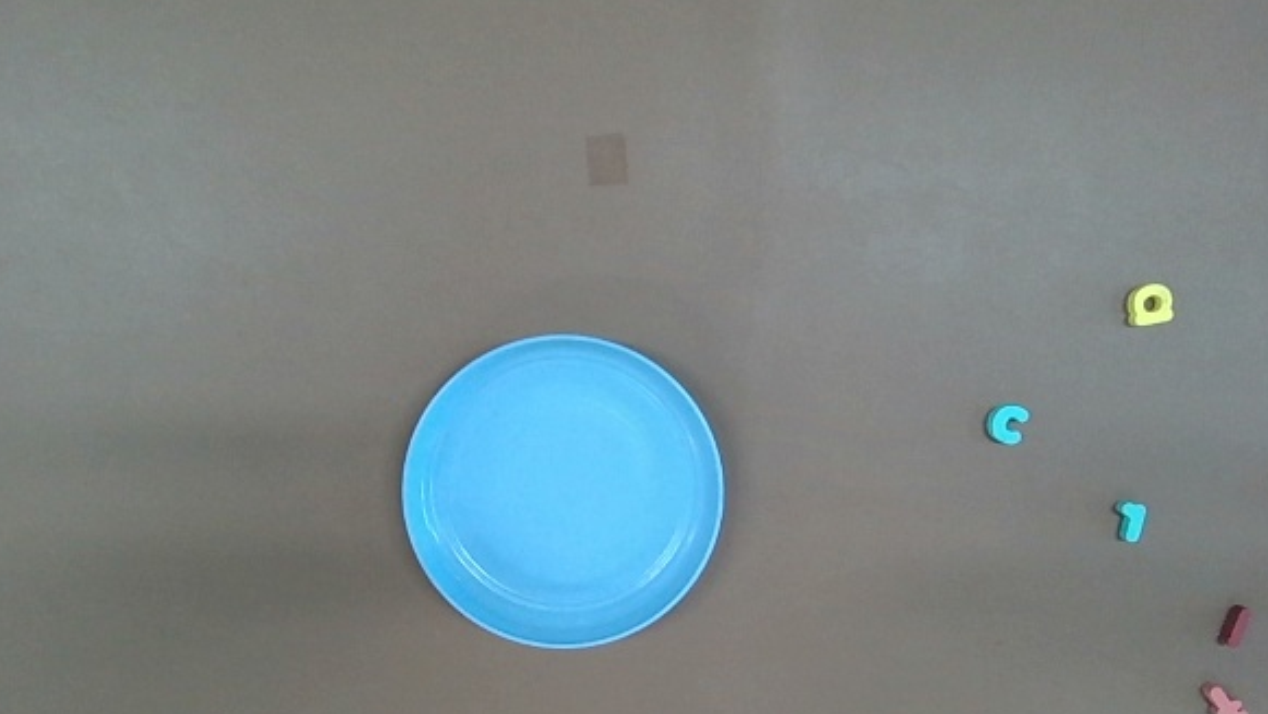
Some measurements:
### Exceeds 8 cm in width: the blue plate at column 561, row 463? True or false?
True.

